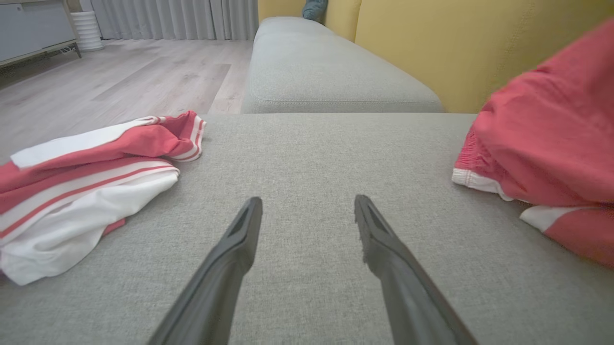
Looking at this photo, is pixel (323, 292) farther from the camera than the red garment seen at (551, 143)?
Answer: no
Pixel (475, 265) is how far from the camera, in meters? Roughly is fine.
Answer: roughly 0.18 meters
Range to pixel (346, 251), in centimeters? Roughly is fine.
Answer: roughly 19 centimeters
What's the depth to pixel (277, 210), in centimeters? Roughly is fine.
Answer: roughly 22 centimeters
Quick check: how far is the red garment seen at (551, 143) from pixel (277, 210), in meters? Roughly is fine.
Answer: roughly 0.24 meters
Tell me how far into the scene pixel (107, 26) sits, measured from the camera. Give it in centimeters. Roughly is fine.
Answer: roughly 286 centimeters
